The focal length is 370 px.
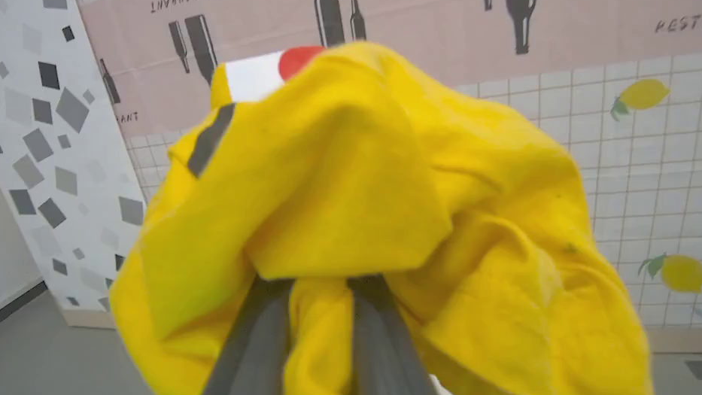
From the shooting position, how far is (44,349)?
110.0cm

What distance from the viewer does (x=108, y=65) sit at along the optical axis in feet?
2.581

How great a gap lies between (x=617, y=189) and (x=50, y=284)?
158.0 centimetres

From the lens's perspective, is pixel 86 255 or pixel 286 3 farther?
pixel 86 255

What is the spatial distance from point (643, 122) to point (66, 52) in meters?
1.203

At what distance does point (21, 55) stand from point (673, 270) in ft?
5.040

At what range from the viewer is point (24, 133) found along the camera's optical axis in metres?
0.890

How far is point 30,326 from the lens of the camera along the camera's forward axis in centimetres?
122.4

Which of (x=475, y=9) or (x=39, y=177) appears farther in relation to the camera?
(x=39, y=177)

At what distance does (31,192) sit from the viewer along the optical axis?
0.962m

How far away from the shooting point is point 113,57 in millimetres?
776

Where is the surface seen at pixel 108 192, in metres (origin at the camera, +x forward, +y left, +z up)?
(0.920, 0.655, 0.013)

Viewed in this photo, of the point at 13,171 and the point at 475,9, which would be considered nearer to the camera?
the point at 475,9

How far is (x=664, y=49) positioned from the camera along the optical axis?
644mm

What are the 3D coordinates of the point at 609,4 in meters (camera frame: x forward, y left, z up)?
(0.632, -0.418, 0.313)

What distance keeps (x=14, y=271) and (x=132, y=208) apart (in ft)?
3.042

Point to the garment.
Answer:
[390, 188]

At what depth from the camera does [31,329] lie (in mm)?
1205
